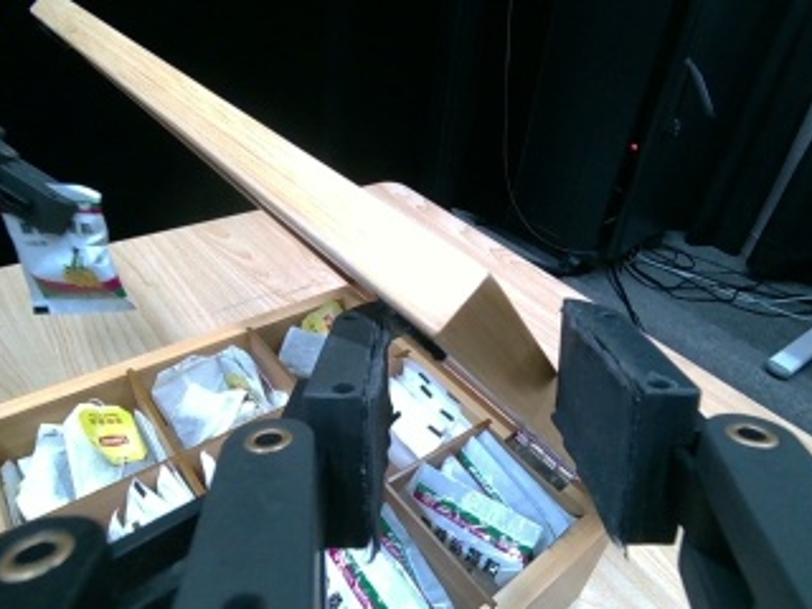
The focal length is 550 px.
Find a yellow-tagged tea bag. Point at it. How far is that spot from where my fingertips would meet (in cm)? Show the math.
Where the fingertips would meet: pixel (471, 336), depth ≈ 11.2 cm
Yellow-tagged tea bag: pixel (110, 425), depth ≈ 27.4 cm
Forward = object depth - fingertip depth = 27.4 - 11.2 = 16.2 cm
Right of the fingertips ≈ -16.7 cm
Down from the fingertips ≈ 5.4 cm
Distance = sqrt(forward^2 + right^2 + down^2) = sqrt(16.2^2 + (-16.7)^2 + 5.4^2) = 23.9 cm
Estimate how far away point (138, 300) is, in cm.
46.3
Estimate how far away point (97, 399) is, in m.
0.29
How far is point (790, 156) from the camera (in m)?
1.89
